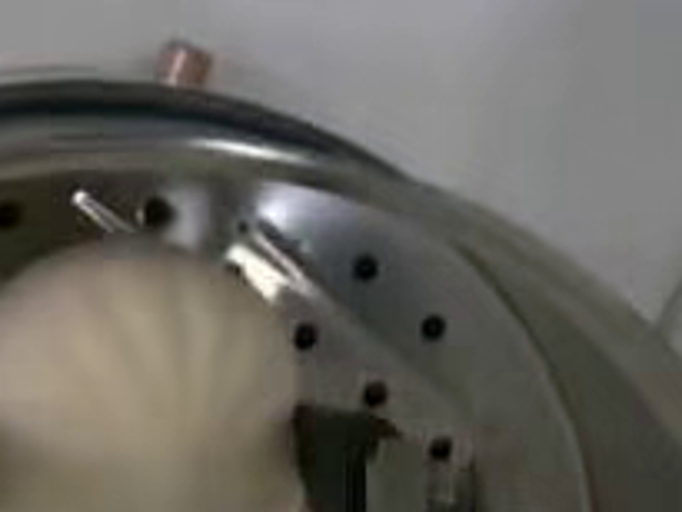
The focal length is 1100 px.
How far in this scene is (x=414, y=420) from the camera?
0.977 feet

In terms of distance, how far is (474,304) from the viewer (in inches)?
11.48

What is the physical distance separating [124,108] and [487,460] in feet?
0.496

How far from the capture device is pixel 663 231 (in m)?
0.487

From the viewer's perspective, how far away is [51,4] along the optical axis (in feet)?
1.243

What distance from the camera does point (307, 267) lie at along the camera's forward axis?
277 millimetres

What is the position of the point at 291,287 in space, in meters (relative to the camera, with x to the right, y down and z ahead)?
(-0.013, 0.008, 0.276)

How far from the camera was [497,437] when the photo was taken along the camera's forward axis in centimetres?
30.8

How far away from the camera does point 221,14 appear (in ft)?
1.316

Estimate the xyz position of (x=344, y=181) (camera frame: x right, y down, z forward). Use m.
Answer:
(0.000, -0.013, 0.197)

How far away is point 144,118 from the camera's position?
0.677 feet

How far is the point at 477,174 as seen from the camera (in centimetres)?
45.2

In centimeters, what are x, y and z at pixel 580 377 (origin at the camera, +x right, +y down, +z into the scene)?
(5.7, 2.9, 28.9)
